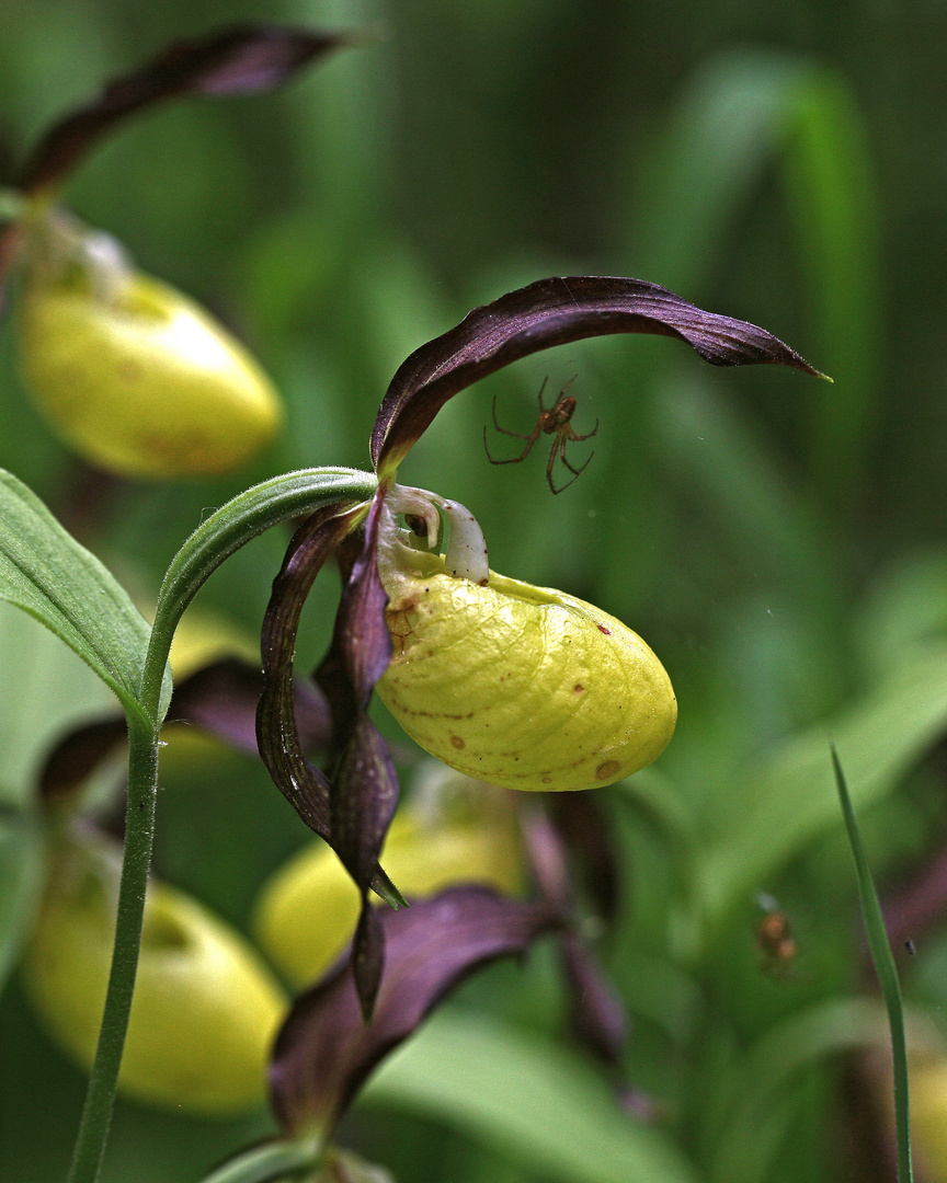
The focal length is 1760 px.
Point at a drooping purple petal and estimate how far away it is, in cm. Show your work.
Location: (358, 744)
Opposite edges: (366, 1018), (376, 496)
Size in the image = √((376 - 366)² + (1018 - 496)²) = 522 px
Real size ≈ 4.9 cm
Depth = focal length × real size / size in the image = 1760 × 4.9 / 522 = 16.5 cm
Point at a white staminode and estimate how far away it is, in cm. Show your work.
Location: (458, 530)
Opposite edges: (401, 485), (489, 576)
Size in the image = √((489 - 401)² + (576 - 485)²) = 127 px
Real size ≈ 1.3 cm
Depth = focal length × real size / size in the image = 1760 × 1.3 / 127 = 18.0 cm
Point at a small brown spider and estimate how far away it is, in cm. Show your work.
Location: (550, 427)
Opposite edges: (488, 459), (596, 418)
Size in the image = √((596 - 488)² + (459 - 418)²) = 116 px
Real size ≈ 1.2 cm
Depth = focal length × real size / size in the image = 1760 × 1.2 / 116 = 18.2 cm
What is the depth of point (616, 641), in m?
0.178
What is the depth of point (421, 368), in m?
0.177
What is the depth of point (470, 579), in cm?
18.4
